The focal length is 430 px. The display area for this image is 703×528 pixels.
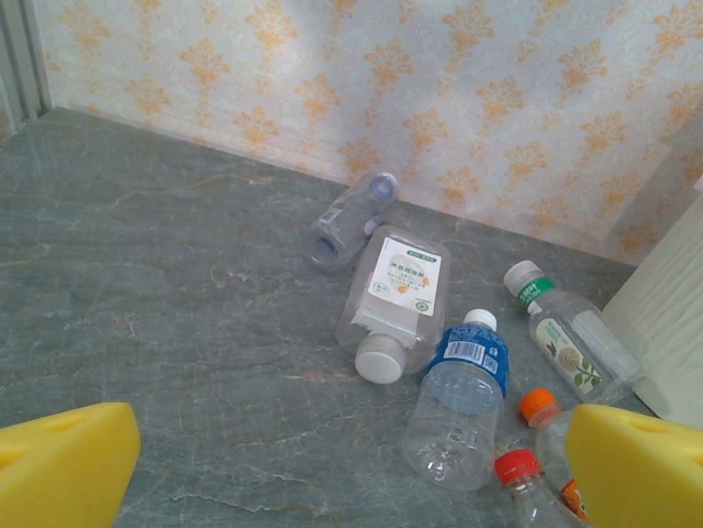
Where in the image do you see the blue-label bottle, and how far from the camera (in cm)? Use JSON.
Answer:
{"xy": [467, 363], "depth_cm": 33.1}

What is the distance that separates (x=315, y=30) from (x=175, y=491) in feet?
1.544

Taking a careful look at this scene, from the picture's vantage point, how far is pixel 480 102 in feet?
1.731

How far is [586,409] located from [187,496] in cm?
26.2

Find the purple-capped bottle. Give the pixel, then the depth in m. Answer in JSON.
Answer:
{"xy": [346, 221], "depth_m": 0.440}

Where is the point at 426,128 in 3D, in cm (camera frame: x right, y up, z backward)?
(10.3, 17.5, -55.3)

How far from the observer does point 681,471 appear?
64 mm

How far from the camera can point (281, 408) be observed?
0.330 metres

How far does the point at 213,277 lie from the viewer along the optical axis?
407 mm

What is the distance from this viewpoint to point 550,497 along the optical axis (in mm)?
314

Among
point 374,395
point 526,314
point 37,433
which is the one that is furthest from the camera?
point 526,314

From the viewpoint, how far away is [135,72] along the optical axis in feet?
1.752

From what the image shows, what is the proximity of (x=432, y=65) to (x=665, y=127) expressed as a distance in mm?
301

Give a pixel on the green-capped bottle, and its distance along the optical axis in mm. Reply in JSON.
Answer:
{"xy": [571, 341], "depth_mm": 411}

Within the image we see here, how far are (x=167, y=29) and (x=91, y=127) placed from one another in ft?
0.501

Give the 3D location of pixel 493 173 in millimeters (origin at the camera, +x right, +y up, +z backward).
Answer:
(200, 124, -585)

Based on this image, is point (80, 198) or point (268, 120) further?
point (268, 120)

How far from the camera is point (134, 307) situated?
35.9cm

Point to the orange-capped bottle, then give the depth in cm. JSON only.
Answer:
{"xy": [538, 405], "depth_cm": 36.3}

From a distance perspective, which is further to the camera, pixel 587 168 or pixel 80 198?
pixel 587 168

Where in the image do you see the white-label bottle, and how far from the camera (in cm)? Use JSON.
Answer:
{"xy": [398, 288], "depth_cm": 38.8}

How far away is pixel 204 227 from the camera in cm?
45.4
